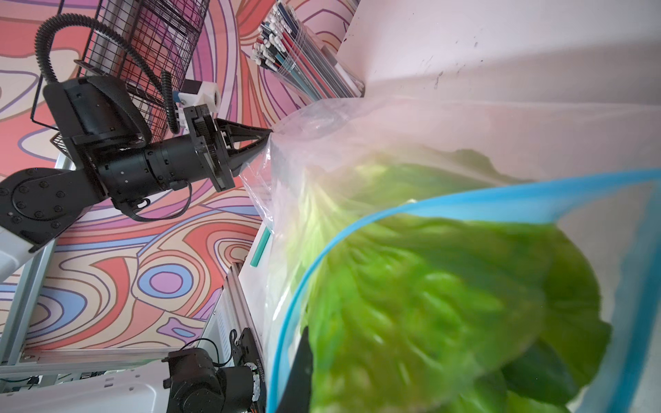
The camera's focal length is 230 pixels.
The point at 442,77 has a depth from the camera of 0.297 m.
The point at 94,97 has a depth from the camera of 0.243 m.
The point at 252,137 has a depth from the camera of 0.334 m.
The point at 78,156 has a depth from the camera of 0.238 m.
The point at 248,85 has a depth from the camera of 0.528 m.
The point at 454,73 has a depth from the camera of 0.286 m.
